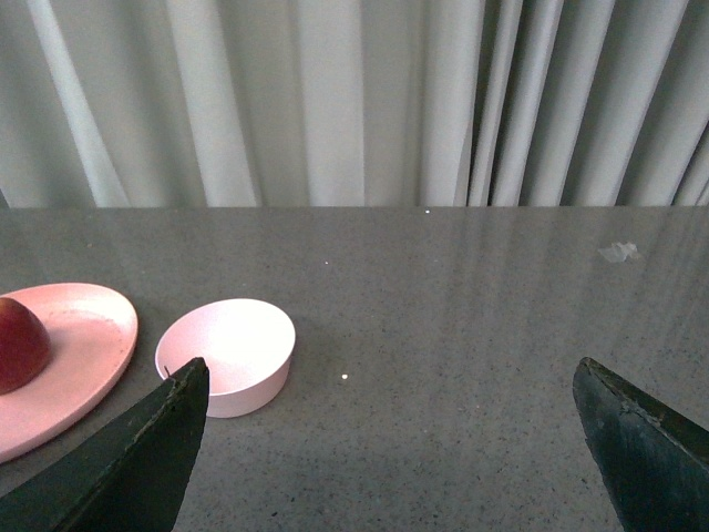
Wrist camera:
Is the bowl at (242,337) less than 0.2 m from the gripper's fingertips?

no

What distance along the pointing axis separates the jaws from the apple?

0.229 m

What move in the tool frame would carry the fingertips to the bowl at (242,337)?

left by 0.123 m; down by 0.211 m; forward by 0.276 m

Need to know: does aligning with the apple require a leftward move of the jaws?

yes

